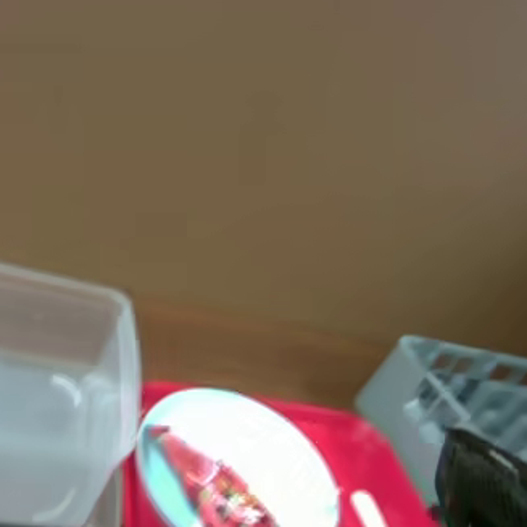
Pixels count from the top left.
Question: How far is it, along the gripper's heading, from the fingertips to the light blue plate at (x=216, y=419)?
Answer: 33.0 cm

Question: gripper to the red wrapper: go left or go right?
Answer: Right

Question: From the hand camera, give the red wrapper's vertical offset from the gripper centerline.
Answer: Down 27.1 cm

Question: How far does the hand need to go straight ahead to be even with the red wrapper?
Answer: 20.0 cm

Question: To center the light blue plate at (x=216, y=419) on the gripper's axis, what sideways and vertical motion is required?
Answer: Right 2.8 cm; down 29.0 cm

